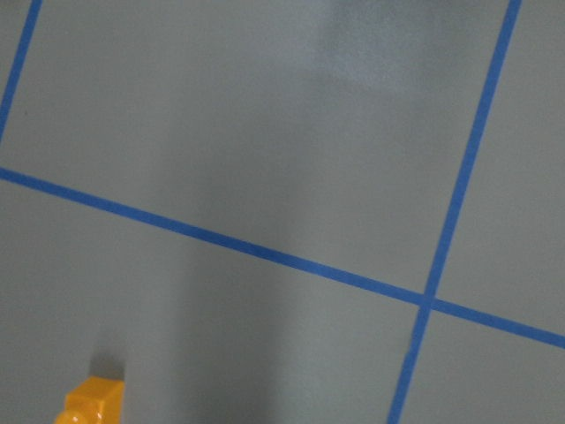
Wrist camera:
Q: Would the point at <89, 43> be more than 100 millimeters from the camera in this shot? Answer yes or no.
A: yes
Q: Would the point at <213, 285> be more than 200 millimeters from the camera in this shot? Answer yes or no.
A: yes
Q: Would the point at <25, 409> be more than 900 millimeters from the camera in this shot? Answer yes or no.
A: no
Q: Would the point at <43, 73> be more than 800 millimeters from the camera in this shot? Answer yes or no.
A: no
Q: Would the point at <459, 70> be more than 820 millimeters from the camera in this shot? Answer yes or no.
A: no
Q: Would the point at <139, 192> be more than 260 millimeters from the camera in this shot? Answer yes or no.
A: yes
